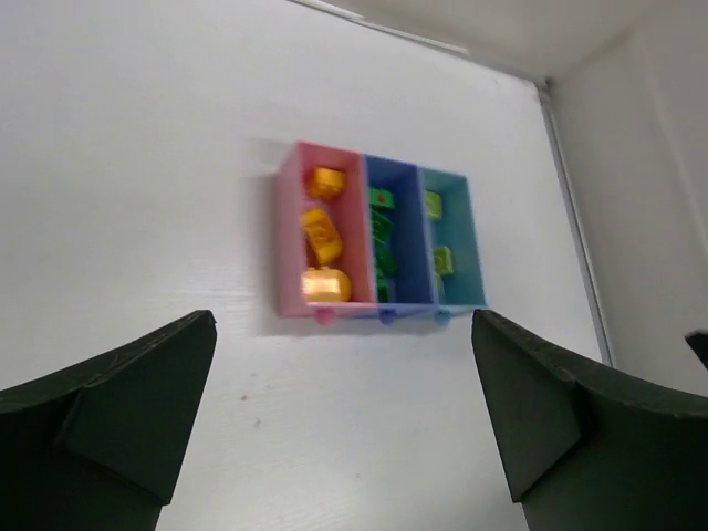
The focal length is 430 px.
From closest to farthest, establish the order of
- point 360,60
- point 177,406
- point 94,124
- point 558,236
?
1. point 177,406
2. point 94,124
3. point 360,60
4. point 558,236

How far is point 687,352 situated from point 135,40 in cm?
83.3

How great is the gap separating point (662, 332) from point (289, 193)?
2.043 ft

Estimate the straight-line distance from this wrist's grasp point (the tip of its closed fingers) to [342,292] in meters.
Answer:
0.27

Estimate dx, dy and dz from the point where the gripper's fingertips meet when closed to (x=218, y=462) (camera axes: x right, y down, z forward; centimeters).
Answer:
(-11.7, 15.3, 23.0)

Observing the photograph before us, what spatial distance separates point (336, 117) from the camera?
0.53 meters

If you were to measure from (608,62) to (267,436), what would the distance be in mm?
790

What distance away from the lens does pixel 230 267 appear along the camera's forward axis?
427 mm

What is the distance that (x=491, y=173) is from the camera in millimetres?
640

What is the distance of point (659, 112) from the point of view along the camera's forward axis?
2.172 ft

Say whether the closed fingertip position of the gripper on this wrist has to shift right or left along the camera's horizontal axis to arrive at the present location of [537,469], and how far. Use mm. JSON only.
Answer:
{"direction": "right", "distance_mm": 47}

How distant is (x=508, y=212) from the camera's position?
635mm

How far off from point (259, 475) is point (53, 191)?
0.31 m

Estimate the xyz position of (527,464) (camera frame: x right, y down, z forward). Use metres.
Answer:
(0.040, 0.046, 0.102)

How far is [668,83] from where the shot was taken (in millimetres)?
650

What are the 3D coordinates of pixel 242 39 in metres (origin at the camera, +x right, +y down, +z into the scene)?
(-0.133, -0.270, 0.499)

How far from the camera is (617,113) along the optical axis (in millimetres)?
717

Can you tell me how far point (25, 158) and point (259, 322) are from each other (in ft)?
0.81

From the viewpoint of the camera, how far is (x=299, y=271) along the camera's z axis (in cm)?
37.5

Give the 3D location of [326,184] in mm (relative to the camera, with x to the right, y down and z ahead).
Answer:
(-32, -92, 455)

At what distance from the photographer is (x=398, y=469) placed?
0.46 meters

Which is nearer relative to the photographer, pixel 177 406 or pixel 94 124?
pixel 177 406

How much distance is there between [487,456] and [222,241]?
390 mm

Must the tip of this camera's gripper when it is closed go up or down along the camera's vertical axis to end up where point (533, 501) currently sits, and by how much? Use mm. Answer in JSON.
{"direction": "down", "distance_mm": 37}

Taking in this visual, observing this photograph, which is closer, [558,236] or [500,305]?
[500,305]

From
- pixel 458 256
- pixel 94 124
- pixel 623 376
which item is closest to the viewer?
pixel 623 376
